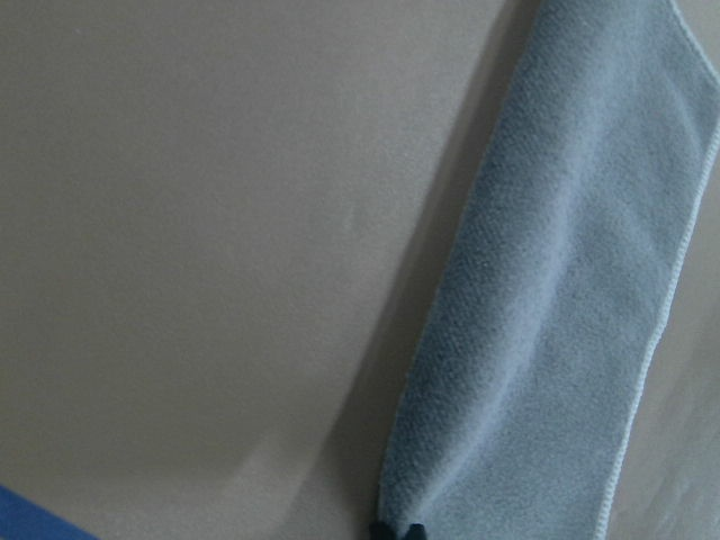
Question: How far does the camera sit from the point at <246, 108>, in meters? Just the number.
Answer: 0.15

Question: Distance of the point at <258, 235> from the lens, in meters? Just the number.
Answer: 0.15

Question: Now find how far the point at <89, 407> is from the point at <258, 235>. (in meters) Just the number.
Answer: 0.06

